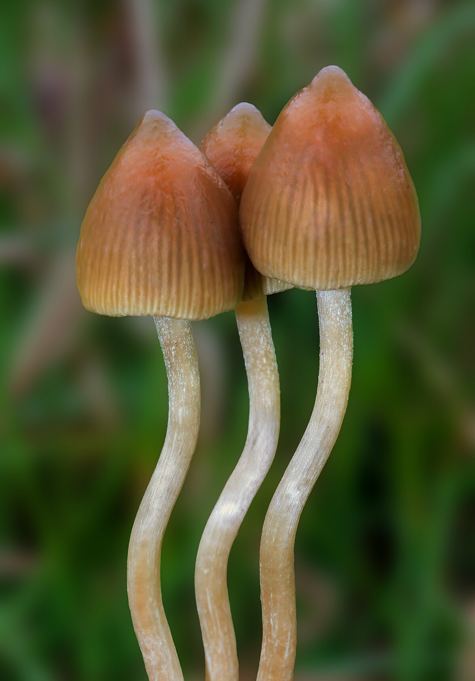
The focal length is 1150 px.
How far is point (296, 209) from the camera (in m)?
0.076
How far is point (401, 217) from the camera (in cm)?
7.8
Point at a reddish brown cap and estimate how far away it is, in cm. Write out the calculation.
Pixel: (330, 193)
Edges: (326, 68), (334, 287)
Size in pixels = sqrt((334 - 326)^2 + (287 - 68)^2) = 219 px
Physical size: about 1.4 cm
Depth = focal length * physical size / size in pixels = 1150 * 1.4 / 219 = 7.4 cm
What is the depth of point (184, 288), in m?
0.076
